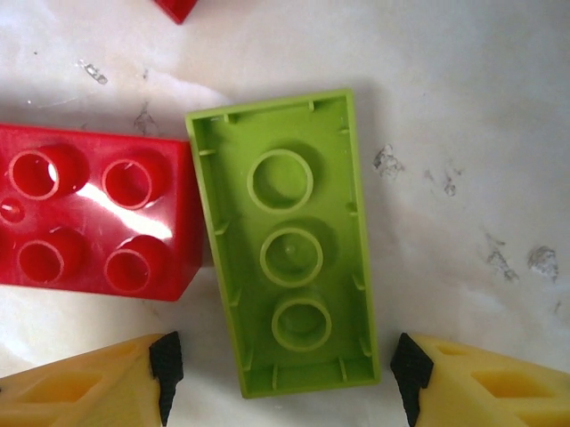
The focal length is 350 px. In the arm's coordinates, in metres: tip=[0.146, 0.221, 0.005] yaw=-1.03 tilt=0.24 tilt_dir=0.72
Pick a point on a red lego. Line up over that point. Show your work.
Red lego: at (93, 214)
Where the gripper would land: (287, 349)
Error right in the image ~ -0.036 m
Error up in the image ~ 0.040 m
Image right, in the arm's axes = (cos(yaw), sin(yaw)) = (cos(-1.03), sin(-1.03)) = (0.515, -0.857)
Image up, in the arm's axes = (-sin(yaw), cos(yaw)) = (0.857, 0.515)
Move = error right * image right + error up * image up = -0.036 * (0.515, -0.857) + 0.040 * (0.857, 0.515) = (0.016, 0.051) m
Goal = tip + move = (0.146, 0.221) + (0.016, 0.051) = (0.162, 0.272) m
Length of the move = sqrt(0.016**2 + 0.051**2) = 0.053 m
Lined up already (within 0.02 m)? 0.053 >= 0.02, so no
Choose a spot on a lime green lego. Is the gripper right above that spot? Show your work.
Lime green lego: at (285, 241)
Where the gripper would land: (287, 349)
Error right in the image ~ 0.000 m
Error up in the image ~ 0.033 m
Image right, in the arm's axes = (cos(yaw), sin(yaw)) = (cos(-1.03), sin(-1.03)) = (0.515, -0.857)
Image up, in the arm's axes = (-sin(yaw), cos(yaw)) = (0.857, 0.515)
Move = error right * image right + error up * image up = 0.000 * (0.515, -0.857) + 0.033 * (0.857, 0.515) = (0.028, 0.017) m
Goal = tip + move = (0.146, 0.221) + (0.028, 0.017) = (0.174, 0.238) m
Length of the move = sqrt(0.028**2 + 0.017**2) = 0.033 m
Lined up (within 0.02 m)? 0.033 >= 0.02, so no
